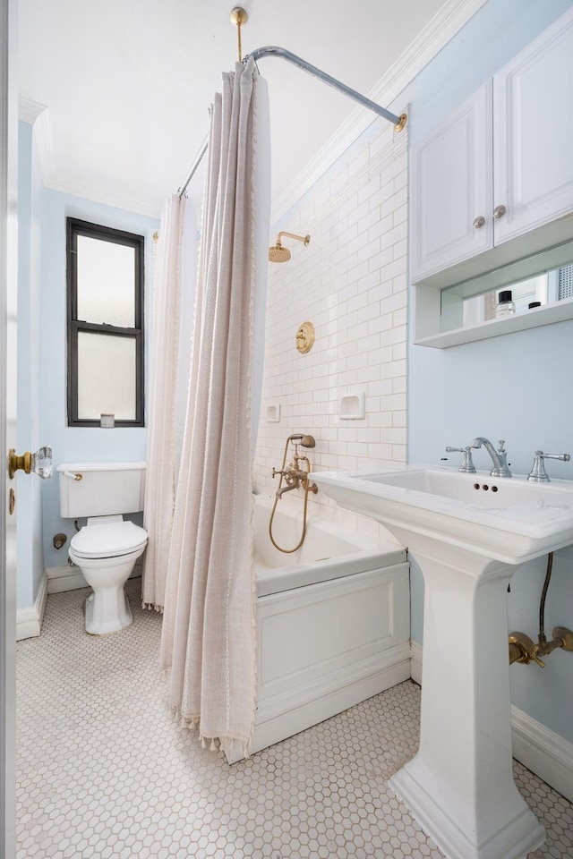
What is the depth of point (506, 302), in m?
1.240
